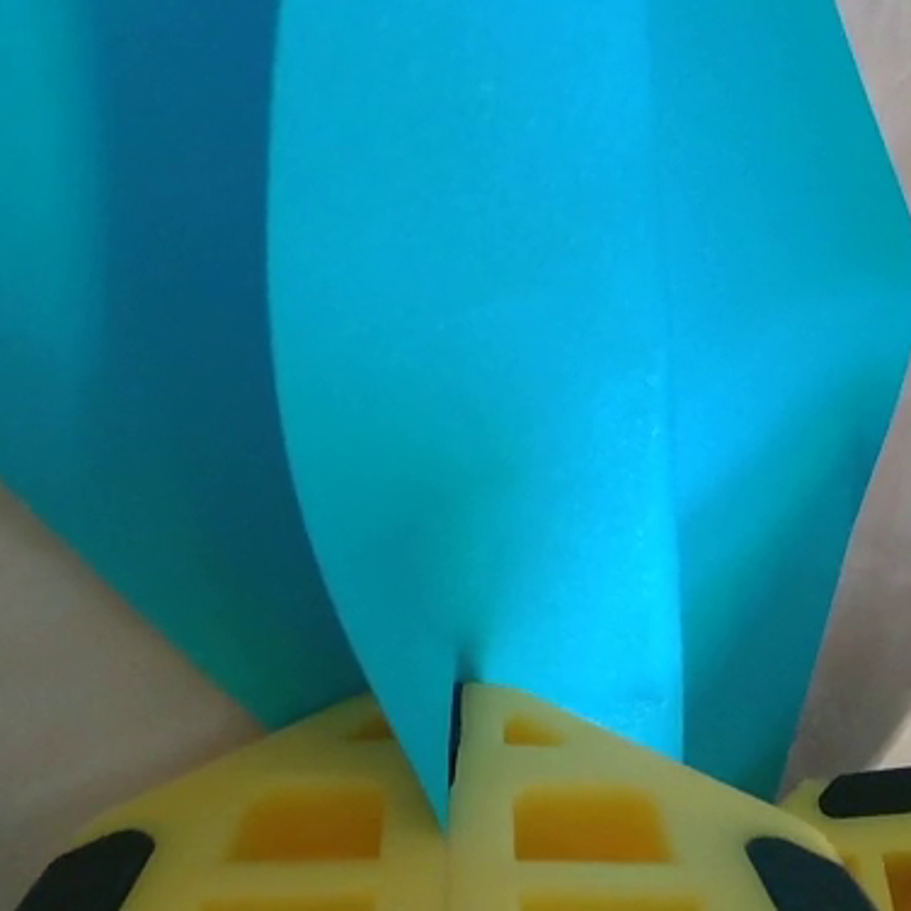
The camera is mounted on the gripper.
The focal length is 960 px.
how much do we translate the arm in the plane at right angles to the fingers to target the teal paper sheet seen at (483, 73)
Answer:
right 0.2 cm, up 6.1 cm
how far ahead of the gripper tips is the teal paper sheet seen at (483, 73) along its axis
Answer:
1.3 cm
